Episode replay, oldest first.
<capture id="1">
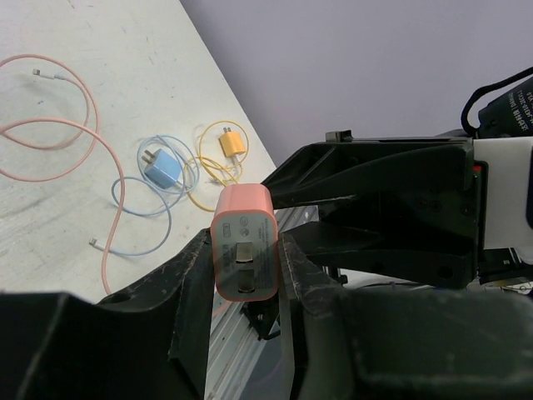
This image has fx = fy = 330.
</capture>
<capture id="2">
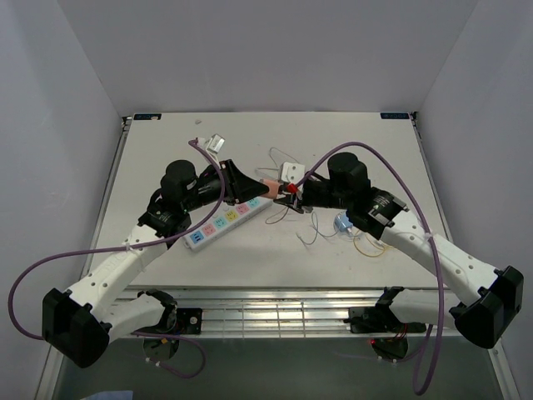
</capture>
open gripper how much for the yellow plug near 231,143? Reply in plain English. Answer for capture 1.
It's about 43mm across.

